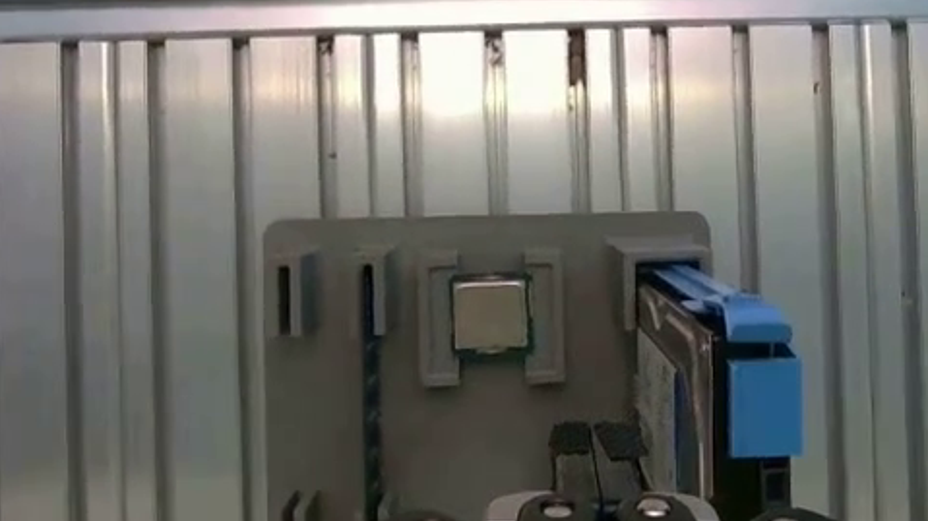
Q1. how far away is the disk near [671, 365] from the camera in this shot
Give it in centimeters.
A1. 25.6 cm

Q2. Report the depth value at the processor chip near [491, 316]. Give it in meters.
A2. 0.344 m

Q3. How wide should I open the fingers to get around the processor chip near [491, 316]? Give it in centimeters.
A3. 3.4 cm

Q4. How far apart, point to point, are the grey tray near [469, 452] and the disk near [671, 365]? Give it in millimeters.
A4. 140 mm

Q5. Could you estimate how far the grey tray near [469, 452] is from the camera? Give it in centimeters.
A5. 35.3 cm

